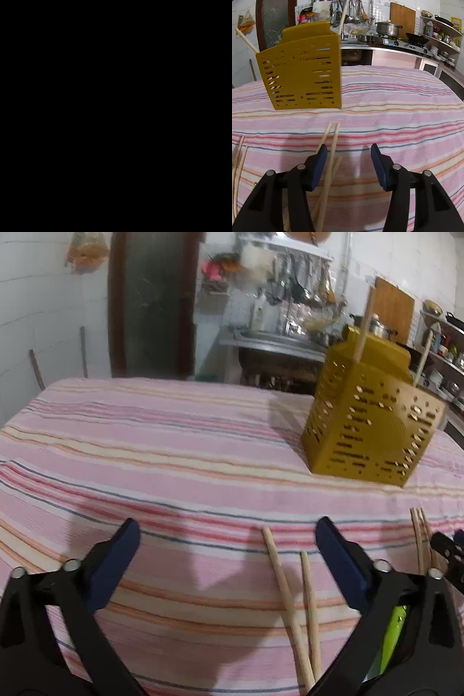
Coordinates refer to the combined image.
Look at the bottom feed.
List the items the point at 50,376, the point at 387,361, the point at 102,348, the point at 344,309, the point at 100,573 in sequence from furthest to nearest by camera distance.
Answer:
1. the point at 102,348
2. the point at 344,309
3. the point at 50,376
4. the point at 387,361
5. the point at 100,573

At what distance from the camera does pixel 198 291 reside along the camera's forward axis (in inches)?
42.06

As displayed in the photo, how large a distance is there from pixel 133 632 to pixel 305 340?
147.1 centimetres

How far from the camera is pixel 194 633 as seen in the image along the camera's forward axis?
0.348 feet

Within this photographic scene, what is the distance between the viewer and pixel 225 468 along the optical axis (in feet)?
0.718

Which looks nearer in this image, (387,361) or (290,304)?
(387,361)

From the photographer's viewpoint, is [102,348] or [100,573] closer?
[100,573]

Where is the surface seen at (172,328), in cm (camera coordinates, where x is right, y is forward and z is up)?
(-39.6, 124.6, 91.3)

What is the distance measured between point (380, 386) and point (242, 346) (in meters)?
0.772

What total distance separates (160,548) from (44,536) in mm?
105

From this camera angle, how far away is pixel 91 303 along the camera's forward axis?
1.023m

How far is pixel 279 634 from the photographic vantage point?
0.110 m

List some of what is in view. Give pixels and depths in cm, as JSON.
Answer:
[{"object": "perforated yellow utensil holder", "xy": [369, 425], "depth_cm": 19.1}]

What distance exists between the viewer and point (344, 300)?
101.6 cm

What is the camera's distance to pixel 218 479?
0.208 metres

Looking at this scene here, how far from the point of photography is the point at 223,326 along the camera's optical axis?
1.232 metres

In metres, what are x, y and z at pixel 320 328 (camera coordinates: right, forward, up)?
(0.598, 1.183, 0.892)

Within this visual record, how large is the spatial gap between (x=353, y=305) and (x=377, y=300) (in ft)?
0.800
